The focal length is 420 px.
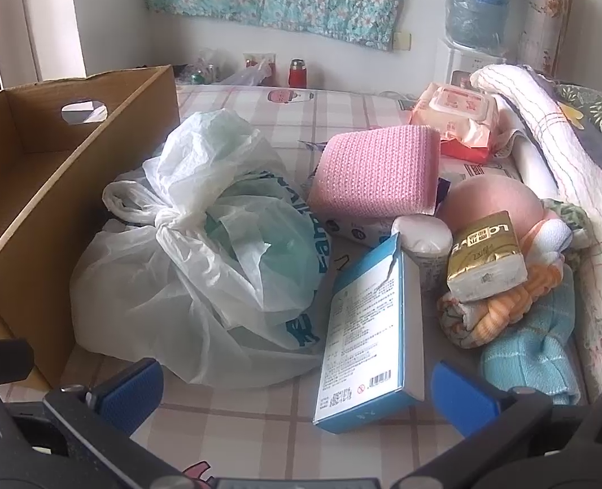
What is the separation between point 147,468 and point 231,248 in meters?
0.219

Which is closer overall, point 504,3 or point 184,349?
point 184,349

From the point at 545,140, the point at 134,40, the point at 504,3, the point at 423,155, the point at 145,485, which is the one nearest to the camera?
the point at 145,485

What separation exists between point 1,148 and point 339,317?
0.538 metres

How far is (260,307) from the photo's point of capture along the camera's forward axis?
250 millimetres

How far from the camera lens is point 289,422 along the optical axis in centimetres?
25.4

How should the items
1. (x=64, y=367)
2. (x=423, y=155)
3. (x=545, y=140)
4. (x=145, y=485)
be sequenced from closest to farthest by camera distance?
(x=145, y=485) < (x=64, y=367) < (x=423, y=155) < (x=545, y=140)

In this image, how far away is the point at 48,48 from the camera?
1.394m

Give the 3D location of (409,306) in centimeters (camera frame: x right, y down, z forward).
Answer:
(6.6, 3.7, 25.0)

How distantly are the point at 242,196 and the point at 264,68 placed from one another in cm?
166.3

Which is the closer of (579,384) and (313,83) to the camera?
(579,384)

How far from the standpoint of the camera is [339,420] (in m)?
0.235

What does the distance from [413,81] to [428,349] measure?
73.63 inches

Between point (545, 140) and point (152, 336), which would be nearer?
point (152, 336)

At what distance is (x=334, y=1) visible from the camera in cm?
169.4

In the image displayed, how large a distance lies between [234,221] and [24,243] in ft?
0.465

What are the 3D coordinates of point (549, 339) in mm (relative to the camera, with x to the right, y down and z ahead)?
(181, 67, 266)

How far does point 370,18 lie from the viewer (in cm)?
171.3

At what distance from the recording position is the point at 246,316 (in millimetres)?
258

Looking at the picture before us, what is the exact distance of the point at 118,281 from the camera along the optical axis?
253 millimetres

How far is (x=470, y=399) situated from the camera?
99 mm

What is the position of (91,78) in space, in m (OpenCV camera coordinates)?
(-0.274, -0.222, 0.481)

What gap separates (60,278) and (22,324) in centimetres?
5.4
